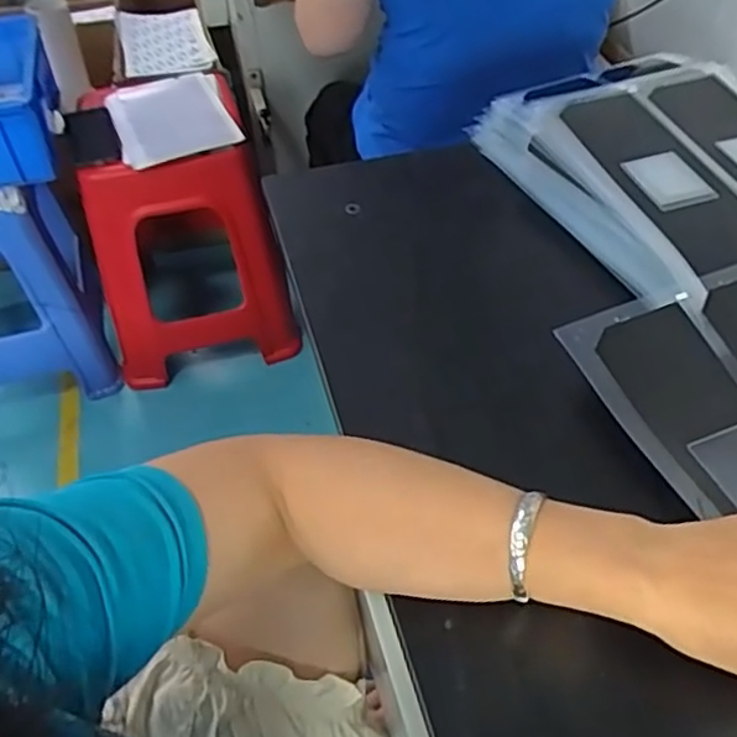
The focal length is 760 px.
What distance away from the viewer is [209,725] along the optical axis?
490 millimetres

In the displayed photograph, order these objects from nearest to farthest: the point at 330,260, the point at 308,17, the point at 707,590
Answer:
the point at 707,590 < the point at 330,260 < the point at 308,17

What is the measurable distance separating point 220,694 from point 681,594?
0.292 metres

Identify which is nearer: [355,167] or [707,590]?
[707,590]

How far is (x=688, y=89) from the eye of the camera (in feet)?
2.280

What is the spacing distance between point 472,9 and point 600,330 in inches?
20.65

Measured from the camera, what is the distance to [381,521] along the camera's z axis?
1.346ft

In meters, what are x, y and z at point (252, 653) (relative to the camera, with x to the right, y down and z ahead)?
(-0.076, 0.188, 0.503)

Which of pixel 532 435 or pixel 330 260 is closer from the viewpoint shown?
pixel 532 435

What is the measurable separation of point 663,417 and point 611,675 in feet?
0.533

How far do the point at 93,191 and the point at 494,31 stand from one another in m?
0.711

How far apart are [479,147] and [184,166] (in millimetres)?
680

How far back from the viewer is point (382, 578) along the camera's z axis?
41.7 centimetres

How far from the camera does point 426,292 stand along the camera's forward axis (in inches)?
24.26

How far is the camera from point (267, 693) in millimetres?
502

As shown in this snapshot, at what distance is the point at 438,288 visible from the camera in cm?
61.8

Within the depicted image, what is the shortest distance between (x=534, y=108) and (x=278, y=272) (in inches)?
31.24

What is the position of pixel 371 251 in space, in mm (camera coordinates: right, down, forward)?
(3, -98, 638)

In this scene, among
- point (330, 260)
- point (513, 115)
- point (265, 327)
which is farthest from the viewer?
point (265, 327)

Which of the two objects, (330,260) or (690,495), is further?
(330,260)

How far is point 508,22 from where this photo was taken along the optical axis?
0.885 metres

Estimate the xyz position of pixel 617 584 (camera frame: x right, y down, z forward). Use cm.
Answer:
(12.8, 11.1, 39.2)

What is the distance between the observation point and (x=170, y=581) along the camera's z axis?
37.3cm
